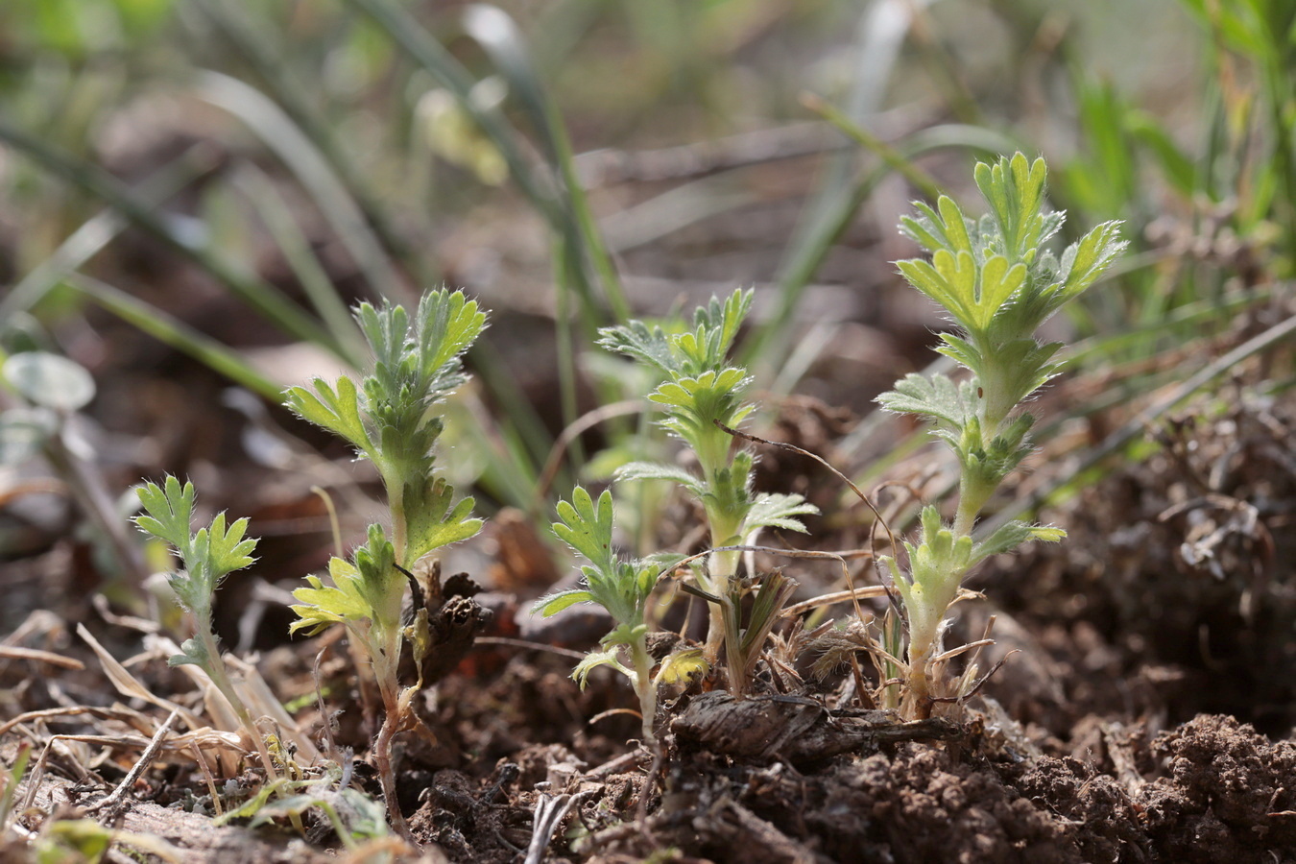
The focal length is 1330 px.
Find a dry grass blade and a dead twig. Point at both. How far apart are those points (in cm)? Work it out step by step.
Dry grass blade: pixel (837, 474), depth: about 13.2 cm
Dead twig: pixel (135, 770), depth: about 12.3 cm
Gap across the image: about 7.2 cm
Depth gap = 13.2 - 12.3 = 0.9 cm
Distance = sqrt(gap across the image^2 + depth gap^2) = sqrt(7.2^2 + 0.9^2) = 7.3 cm
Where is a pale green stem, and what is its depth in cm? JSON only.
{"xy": [391, 727], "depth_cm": 12.1}
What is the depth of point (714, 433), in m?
0.12
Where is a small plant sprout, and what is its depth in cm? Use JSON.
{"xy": [996, 386], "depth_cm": 11.5}
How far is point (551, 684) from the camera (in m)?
0.15
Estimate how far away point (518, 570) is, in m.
0.18
